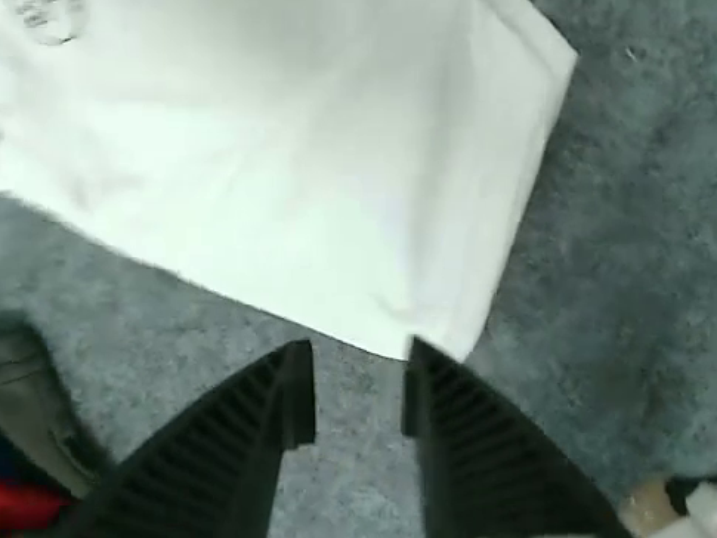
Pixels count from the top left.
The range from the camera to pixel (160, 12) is 203mm.
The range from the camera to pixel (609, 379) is 238mm.
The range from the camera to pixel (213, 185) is 225mm.
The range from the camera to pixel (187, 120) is 216mm.
